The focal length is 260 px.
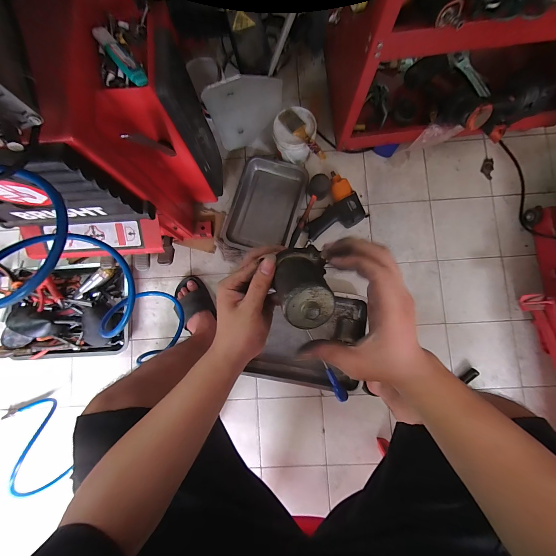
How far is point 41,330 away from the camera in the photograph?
2.526ft

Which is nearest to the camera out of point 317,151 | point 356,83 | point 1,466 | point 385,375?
point 385,375

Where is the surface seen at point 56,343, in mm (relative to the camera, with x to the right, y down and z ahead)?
(-721, 215, 826)

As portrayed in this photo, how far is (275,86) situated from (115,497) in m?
0.71

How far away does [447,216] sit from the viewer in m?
0.89

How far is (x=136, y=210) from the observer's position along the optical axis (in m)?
0.55

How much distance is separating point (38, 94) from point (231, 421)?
2.718 feet

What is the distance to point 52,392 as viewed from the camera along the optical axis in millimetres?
840

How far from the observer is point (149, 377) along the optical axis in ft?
1.32

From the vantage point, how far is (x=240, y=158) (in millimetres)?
920

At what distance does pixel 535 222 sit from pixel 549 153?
280mm

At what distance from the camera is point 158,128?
19.70 inches

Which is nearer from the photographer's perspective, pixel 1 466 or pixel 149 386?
pixel 149 386

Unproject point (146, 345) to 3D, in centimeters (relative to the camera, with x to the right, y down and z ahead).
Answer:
(-43.3, 22.4, 84.3)

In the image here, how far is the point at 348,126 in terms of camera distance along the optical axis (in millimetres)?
720

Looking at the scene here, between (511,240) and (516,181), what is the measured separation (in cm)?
20.1

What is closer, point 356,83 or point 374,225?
point 356,83

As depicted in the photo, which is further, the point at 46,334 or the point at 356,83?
the point at 46,334

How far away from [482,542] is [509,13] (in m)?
0.82

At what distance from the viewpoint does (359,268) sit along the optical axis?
8.57 inches

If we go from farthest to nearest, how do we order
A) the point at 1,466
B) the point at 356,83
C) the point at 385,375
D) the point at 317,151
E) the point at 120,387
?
the point at 1,466
the point at 317,151
the point at 356,83
the point at 120,387
the point at 385,375

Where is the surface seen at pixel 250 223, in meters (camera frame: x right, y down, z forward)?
(-0.096, -0.184, 0.878)

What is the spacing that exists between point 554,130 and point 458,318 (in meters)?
0.72
